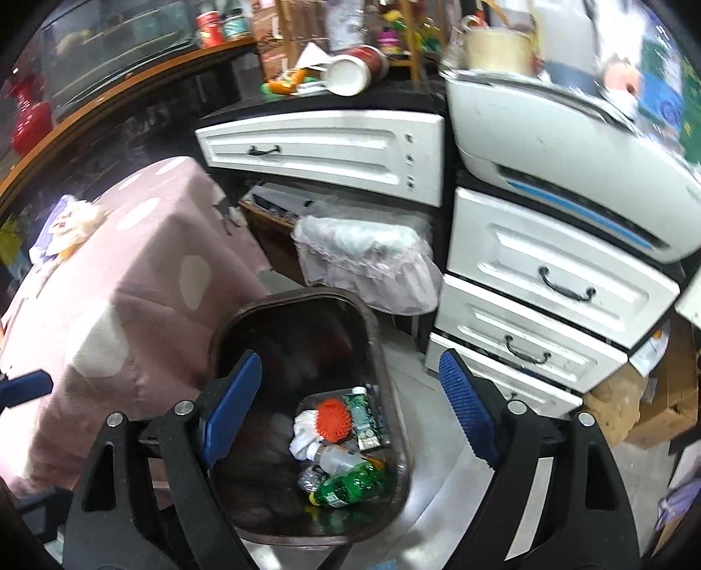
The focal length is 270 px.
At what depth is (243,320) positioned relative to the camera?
13.58 inches

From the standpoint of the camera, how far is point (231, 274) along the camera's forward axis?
339mm

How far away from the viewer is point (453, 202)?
399mm

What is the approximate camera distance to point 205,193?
0.33m

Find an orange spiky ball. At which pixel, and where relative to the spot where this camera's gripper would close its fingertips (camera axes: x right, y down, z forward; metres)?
[334,419], offset (-0.036, 0.227, 0.347)

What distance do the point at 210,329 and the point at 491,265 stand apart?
17.50 inches

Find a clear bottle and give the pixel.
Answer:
(337, 460)

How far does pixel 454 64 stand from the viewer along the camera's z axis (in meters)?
0.27

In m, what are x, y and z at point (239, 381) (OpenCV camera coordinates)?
(-0.041, 0.036, 0.088)

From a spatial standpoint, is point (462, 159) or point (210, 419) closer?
point (210, 419)

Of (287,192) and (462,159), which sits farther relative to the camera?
(287,192)

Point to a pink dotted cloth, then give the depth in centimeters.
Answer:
(131, 263), 18.0 centimeters

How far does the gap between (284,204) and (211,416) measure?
2.545ft

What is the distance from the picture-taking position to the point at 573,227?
27.7 centimetres

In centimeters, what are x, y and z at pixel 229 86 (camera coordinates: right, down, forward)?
(-60.8, -98.3, 97.1)

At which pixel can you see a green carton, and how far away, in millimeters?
[363,421], 458 millimeters

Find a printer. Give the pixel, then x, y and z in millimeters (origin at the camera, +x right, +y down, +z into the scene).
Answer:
(547, 144), at (215, -152, 208)

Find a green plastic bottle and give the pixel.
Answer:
(350, 484)

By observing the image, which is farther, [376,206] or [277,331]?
[376,206]

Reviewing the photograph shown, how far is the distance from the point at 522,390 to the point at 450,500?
1.158ft

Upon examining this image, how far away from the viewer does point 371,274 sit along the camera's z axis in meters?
0.56

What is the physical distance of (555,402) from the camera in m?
0.46

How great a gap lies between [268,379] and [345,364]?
13.9cm
